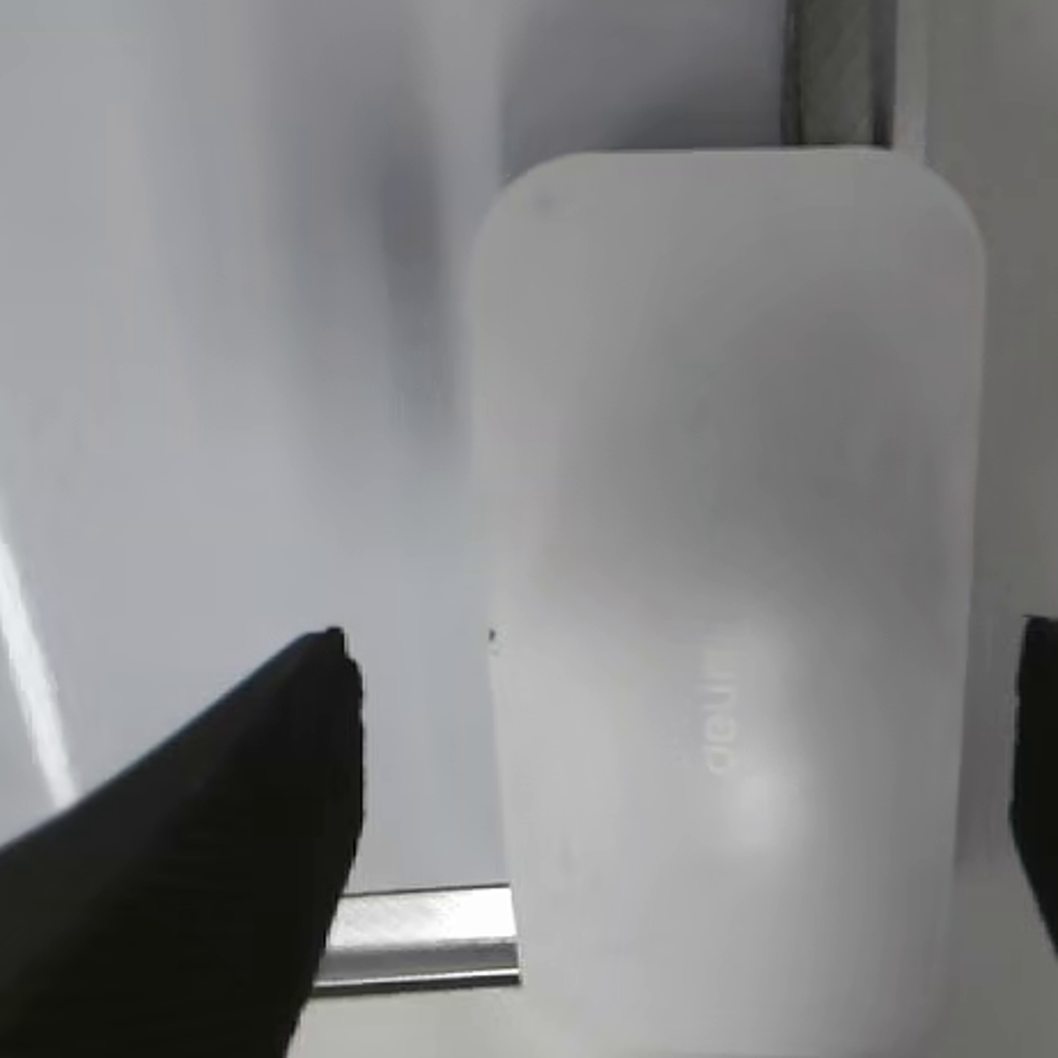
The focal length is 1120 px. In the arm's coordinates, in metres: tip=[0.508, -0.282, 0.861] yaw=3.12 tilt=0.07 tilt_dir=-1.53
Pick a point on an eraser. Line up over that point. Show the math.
Eraser: pixel (728, 579)
Going straight down, the gripper lands at: (684, 599)
Gap right in the image ≈ 0.005 m
Gap up in the image ≈ 0.003 m
Image right, in the arm's axes = (cos(yaw), sin(yaw)) = (cos(3.12), sin(3.12)) = (-1.000, 0.022)
Image up, in the arm's axes = (-sin(yaw), cos(yaw)) = (-0.022, -1.000)
Move = gap right × image right + gap up × image up = 0.005 × (-1.000, 0.022) + 0.003 × (-0.022, -1.000) = (-0.005, -0.003) m
Goal = tip + move = (0.508, -0.282) + (-0.005, -0.003) = (0.503, -0.285) m
Distance to move = √((-0.005)² + (-0.003)²) = 0.006 m
Lined up before moving (within 0.02 m)? 0.006 < 0.02, so yes
